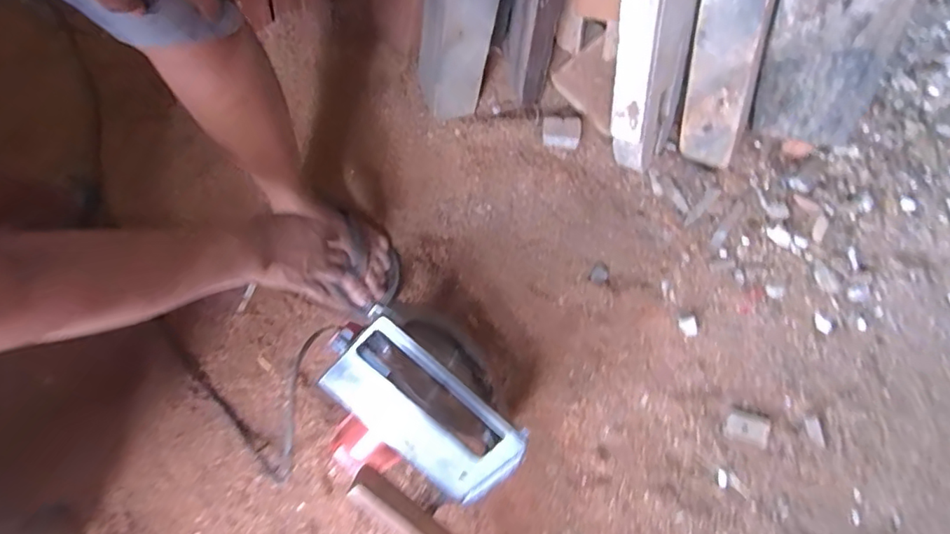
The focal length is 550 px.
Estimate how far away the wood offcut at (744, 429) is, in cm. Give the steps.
Edges: (725, 420), (769, 435)
Actual size ≈ 6.6 cm
Size in the image = sqrt((769 - 725)^2 + (435 - 420)^2) = 46 px
Depth = focal length * actual size / size in the image = 550 * 6.6 / 46 = 78.9 cm
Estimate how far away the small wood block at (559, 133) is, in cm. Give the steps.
Edges: (541, 132), (581, 132)
Actual size ≈ 6.6 cm
Size in the image = 581 - 541 = 40 px
Depth = focal length * actual size / size in the image = 550 * 6.6 / 40 = 90.8 cm
